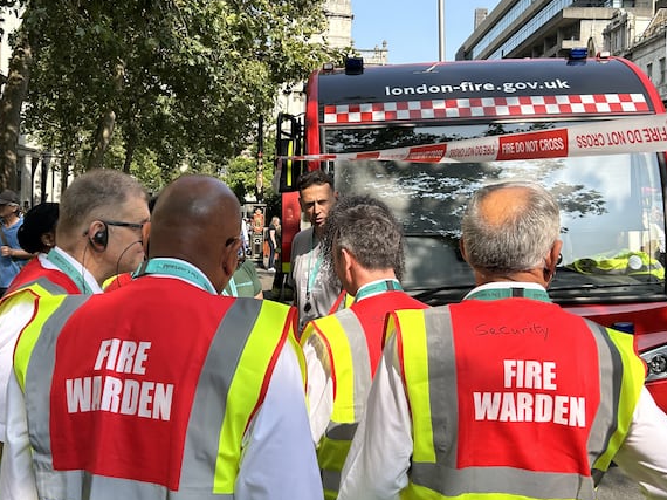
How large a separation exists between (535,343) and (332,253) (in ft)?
3.38

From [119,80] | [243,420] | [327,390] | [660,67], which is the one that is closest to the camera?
[243,420]

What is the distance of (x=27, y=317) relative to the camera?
7.72 feet

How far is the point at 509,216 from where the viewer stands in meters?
1.97

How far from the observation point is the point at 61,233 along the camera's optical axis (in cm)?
273

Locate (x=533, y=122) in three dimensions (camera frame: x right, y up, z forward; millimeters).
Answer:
(1267, 814, 5105)

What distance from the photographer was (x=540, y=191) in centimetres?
205

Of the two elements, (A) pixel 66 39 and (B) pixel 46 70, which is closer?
(A) pixel 66 39

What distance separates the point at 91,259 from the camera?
2698 mm

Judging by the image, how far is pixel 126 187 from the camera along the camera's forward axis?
2.77 meters

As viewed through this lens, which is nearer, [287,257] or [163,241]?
[163,241]

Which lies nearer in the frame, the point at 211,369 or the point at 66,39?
the point at 211,369

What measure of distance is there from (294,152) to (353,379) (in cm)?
388

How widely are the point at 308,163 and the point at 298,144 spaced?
70cm

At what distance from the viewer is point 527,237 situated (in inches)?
76.9

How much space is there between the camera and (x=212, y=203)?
1.79 metres

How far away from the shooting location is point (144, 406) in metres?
1.62

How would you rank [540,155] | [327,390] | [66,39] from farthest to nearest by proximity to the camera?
1. [66,39]
2. [540,155]
3. [327,390]

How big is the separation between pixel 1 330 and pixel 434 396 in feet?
4.22

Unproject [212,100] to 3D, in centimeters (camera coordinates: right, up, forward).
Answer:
(-287, 355, 1850)

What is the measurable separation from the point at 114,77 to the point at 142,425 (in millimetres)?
21600

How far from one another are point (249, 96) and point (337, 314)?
61.7 feet

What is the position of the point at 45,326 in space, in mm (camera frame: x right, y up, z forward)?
(-652, -172, 1760)
